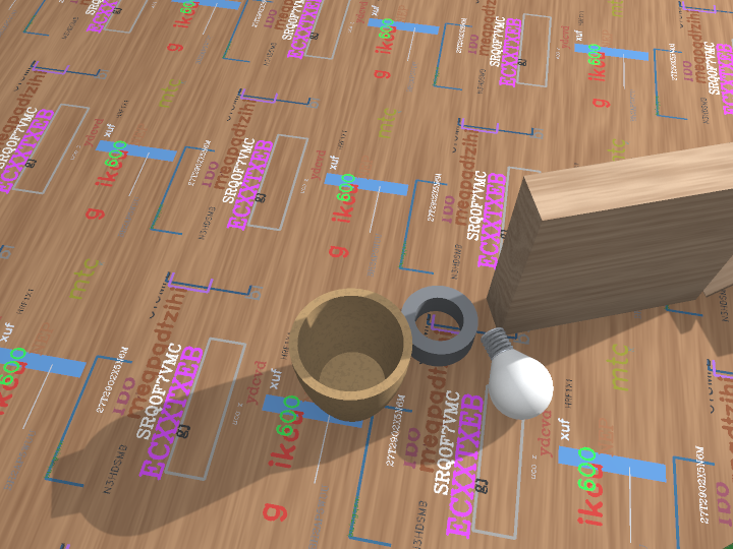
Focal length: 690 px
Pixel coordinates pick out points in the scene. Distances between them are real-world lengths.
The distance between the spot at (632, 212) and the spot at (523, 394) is 0.122 meters.
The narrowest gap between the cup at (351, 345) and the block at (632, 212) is 0.070 meters.
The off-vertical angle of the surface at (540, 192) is 90°.
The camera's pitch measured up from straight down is 31°.
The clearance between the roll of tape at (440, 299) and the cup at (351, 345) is 0.013 meters.
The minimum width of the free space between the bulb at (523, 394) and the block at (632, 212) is 0.005 meters.
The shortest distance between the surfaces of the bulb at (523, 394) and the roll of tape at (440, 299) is 0.004 meters.
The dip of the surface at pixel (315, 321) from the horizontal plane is 86°.
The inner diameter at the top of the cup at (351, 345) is 0.060 meters.
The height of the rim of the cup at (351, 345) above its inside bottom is 0.059 meters.
